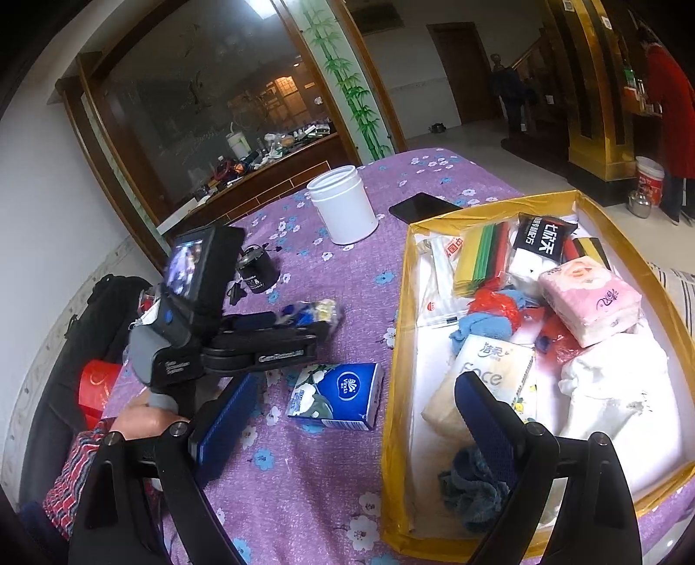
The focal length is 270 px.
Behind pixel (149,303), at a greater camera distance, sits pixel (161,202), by 19 cm.
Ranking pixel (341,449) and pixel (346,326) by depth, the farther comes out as pixel (346,326).
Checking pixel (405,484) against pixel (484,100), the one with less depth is pixel (405,484).
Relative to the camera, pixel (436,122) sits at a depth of 371 cm.
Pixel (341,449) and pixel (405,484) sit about 6 cm from each other.
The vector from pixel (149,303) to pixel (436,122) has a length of 472 cm.
